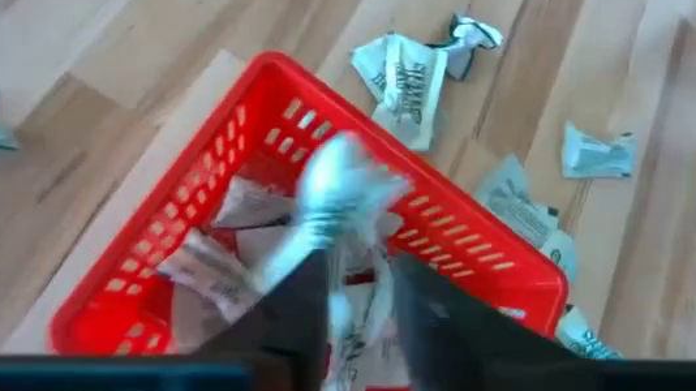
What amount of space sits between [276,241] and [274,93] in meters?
0.06

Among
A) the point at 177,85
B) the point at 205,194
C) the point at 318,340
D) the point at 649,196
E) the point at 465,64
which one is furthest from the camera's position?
the point at 649,196

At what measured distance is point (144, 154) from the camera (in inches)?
6.87

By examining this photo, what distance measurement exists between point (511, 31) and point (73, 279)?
27.6 cm

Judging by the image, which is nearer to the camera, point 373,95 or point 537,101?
point 373,95

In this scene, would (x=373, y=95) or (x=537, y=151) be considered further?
(x=537, y=151)

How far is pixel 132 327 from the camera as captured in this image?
0.15 meters

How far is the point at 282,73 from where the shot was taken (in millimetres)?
149

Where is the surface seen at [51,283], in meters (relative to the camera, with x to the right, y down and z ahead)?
(-0.112, 0.033, 0.153)

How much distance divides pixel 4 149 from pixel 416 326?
0.550 ft

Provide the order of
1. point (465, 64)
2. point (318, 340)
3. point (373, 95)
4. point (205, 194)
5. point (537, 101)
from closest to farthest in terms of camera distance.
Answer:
point (318, 340) → point (205, 194) → point (373, 95) → point (465, 64) → point (537, 101)

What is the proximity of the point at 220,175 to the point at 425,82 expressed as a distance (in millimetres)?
122

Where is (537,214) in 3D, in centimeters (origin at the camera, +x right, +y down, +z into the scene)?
(10.9, 1.1, 24.9)

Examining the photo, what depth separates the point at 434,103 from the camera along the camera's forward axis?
0.23 metres

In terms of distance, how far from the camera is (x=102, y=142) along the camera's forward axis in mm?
169

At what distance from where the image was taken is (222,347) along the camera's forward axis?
0.06 meters

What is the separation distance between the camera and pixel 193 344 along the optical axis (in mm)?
160

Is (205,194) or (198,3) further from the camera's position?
(198,3)

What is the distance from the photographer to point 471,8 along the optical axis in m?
0.26

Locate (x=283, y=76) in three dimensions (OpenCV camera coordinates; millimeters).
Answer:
(-23, -42, 150)

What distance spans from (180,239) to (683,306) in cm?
32.1

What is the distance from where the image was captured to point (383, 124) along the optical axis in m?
0.21

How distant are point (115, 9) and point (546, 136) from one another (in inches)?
9.68
